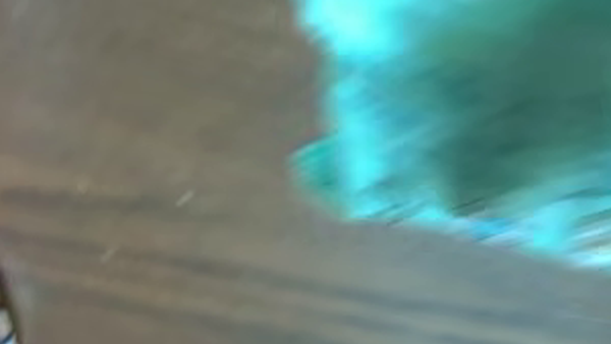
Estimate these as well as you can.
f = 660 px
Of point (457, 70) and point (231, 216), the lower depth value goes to point (457, 70).
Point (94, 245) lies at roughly 8.0 inches from the camera.
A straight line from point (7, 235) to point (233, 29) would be 4.7 inches long.
